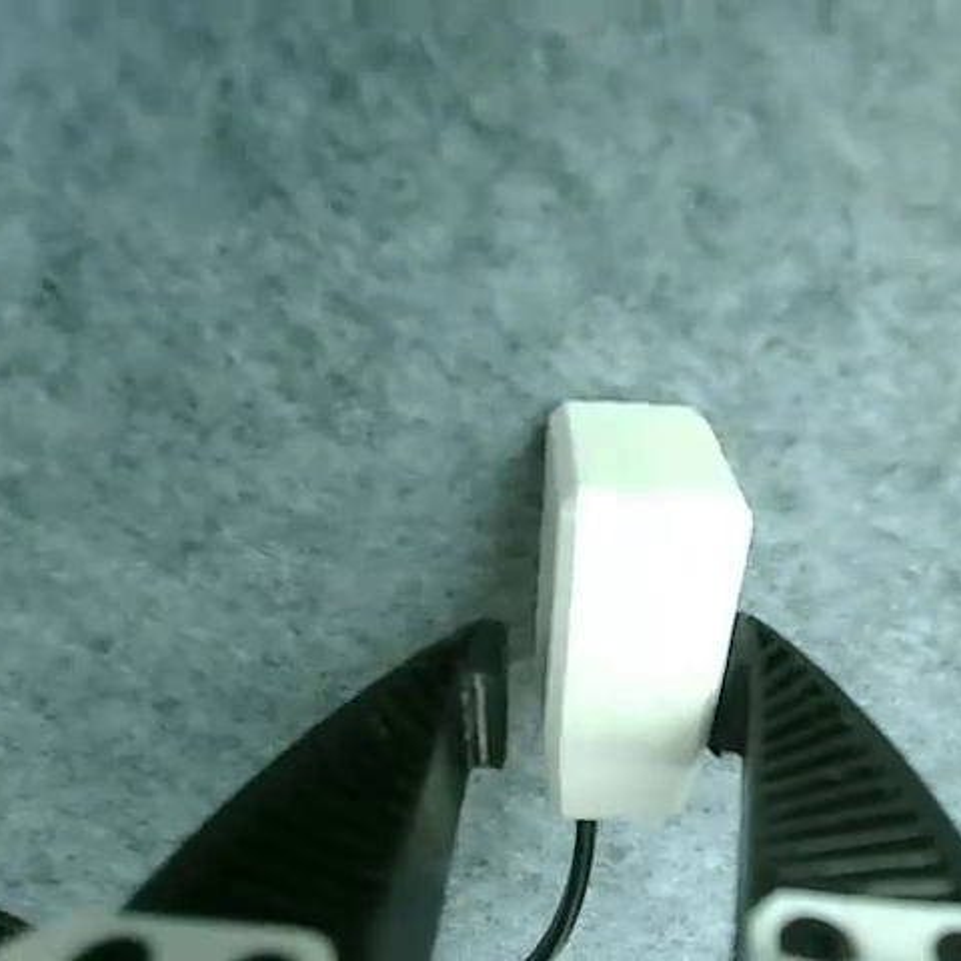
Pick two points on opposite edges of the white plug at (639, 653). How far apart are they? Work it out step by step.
Physical size: about 5.5 cm
Opposite edges: (632, 816), (652, 404)
Size in pixels = sqrt((652 - 632)^2 + (816 - 404)^2) = 412 px
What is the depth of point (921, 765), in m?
0.160
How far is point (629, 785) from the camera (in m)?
0.118
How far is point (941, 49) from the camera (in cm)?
9.7
